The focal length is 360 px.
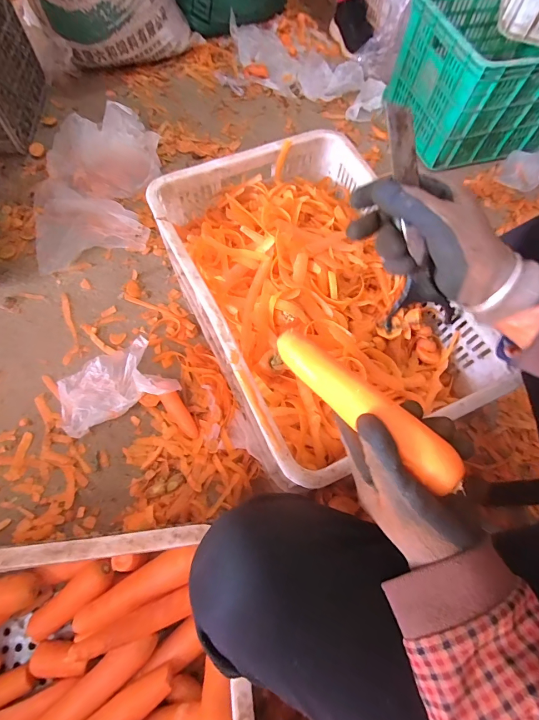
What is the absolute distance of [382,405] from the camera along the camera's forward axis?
0.292 m

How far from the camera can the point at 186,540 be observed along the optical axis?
0.365 m

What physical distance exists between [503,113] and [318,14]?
33.67 inches

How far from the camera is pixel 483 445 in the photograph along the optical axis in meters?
0.687

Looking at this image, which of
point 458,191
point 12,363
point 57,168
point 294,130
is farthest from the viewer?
point 294,130

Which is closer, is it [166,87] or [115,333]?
[115,333]

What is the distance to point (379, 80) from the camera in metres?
1.105

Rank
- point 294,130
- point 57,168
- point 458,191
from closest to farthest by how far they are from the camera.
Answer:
point 458,191 → point 57,168 → point 294,130

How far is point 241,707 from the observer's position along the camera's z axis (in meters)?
0.316

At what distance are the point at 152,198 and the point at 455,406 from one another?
20.62 inches

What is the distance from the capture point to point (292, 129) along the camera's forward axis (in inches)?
40.05

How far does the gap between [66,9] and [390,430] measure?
4.317ft

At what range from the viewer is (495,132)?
925 mm

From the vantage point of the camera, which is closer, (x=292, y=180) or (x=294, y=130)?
(x=292, y=180)

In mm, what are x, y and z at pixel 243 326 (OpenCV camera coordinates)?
(-37, -49, 514)

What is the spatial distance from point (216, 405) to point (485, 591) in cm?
48.9

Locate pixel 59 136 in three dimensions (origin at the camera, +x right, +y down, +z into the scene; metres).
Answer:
(-0.529, -0.564, 0.898)

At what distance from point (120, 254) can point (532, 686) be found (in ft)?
2.971

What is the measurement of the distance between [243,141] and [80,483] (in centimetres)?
94.7

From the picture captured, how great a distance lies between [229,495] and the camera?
0.642 metres

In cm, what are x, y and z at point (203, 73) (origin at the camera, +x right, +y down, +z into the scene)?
(-20.6, -89.8, 111.7)

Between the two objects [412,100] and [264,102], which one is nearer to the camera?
[412,100]

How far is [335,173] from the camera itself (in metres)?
0.664
